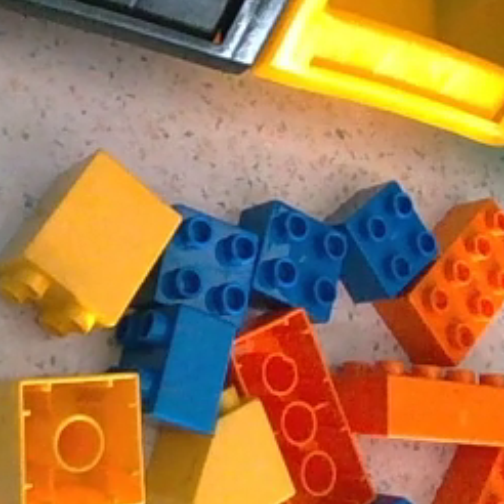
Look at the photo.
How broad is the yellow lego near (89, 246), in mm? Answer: Maybe 34 mm.
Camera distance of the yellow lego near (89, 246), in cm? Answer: Close to 21.4 cm.
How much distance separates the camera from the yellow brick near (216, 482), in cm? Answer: Depth: 21.4 cm.
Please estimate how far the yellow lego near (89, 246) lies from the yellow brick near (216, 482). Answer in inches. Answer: About 2.8 in.
